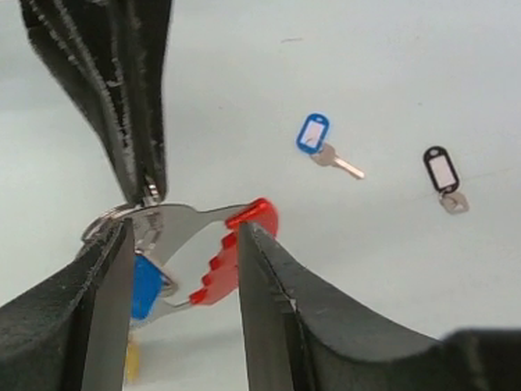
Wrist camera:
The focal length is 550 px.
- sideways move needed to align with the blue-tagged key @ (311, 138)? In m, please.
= right: 0.114
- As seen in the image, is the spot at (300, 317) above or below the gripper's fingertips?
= below
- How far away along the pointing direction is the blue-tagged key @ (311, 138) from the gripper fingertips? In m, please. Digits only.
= 0.259
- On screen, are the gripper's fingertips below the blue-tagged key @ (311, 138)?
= yes
